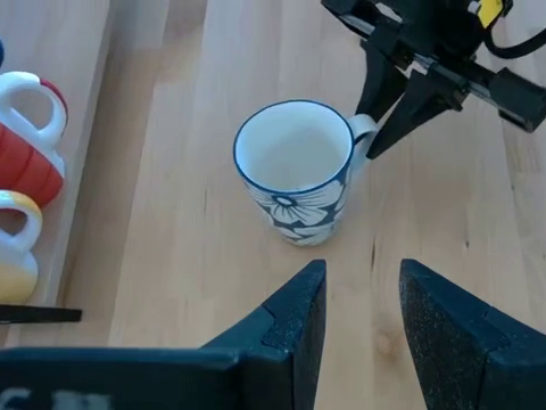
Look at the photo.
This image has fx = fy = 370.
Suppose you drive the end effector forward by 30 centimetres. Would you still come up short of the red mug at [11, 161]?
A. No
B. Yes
A.

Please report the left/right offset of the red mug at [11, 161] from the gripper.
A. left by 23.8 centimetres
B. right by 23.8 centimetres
A.

